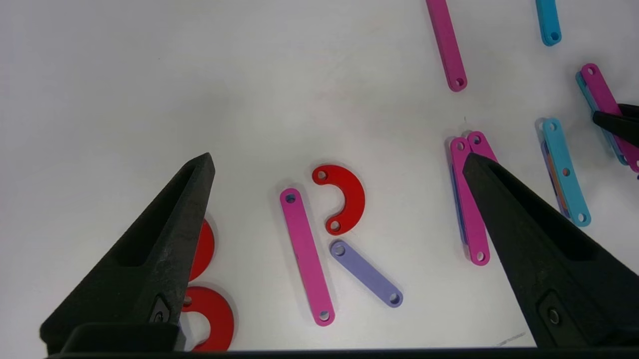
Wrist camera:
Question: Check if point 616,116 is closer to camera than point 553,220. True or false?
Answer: False

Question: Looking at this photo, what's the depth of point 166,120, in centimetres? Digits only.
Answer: 30.6

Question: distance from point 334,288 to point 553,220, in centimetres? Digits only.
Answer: 24.4

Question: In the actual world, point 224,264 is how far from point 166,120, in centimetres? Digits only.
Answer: 14.6

